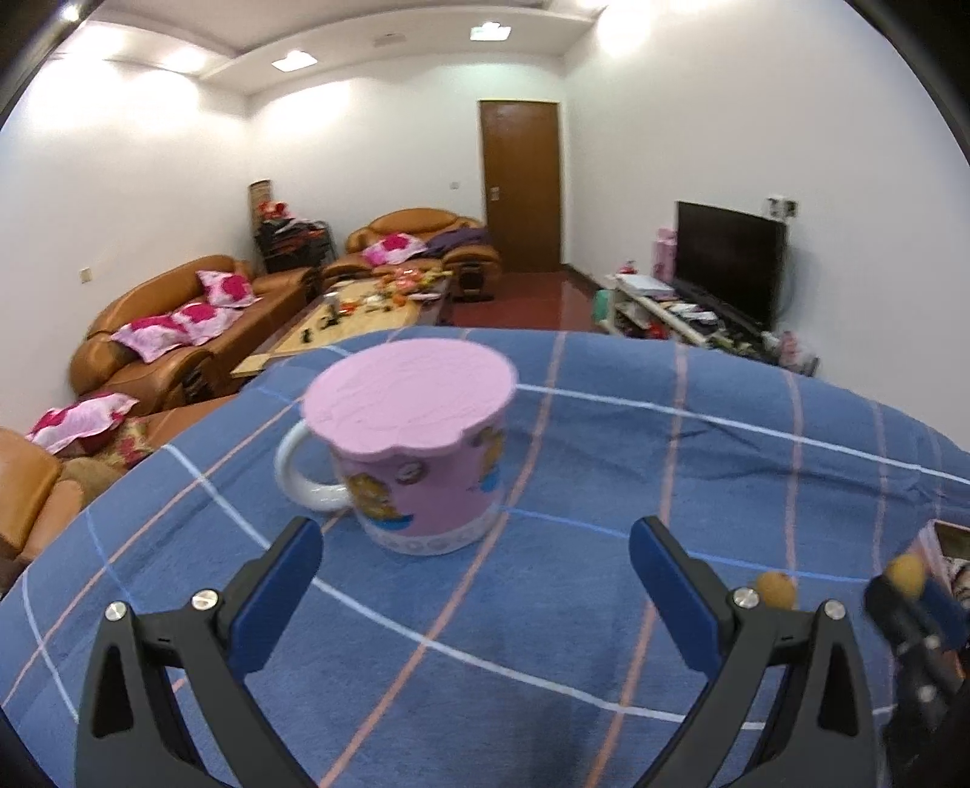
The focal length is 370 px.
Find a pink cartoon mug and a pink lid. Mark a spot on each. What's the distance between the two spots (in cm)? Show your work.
Pink cartoon mug: pixel (418, 473), depth: about 14.8 cm
Pink lid: pixel (410, 397), depth: about 16.0 cm
Difference across the image: about 3.2 cm
Depth difference = 16.0 - 14.8 = 1.2 cm
Straight-line distance = sqrt(difference across the image^2 + depth difference^2) = sqrt(3.2^2 + 1.2^2) = 3.4 cm
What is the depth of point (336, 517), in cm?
20.5
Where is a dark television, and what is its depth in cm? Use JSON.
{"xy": [727, 260], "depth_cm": 125.5}
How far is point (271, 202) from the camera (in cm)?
308.1
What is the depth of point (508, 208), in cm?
364.9
